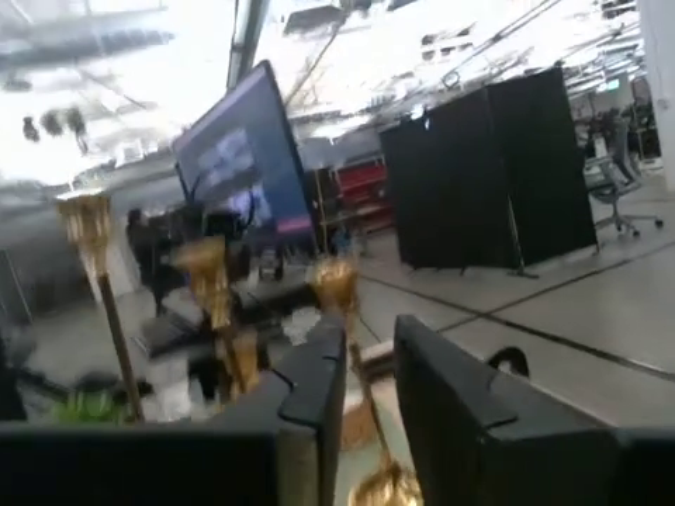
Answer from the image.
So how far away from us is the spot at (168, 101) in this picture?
About 4.346 meters.
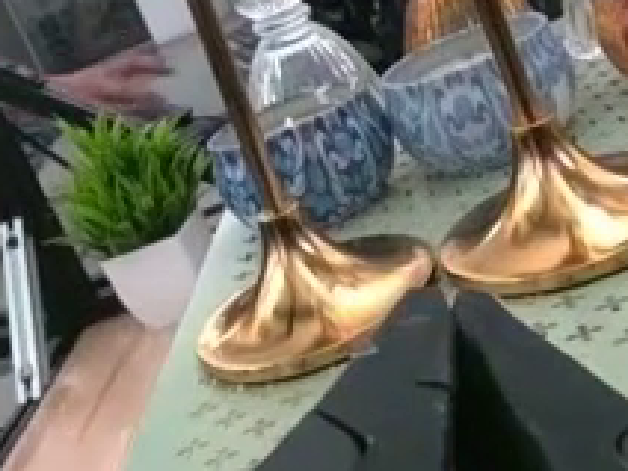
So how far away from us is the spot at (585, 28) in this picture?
About 0.373 meters.
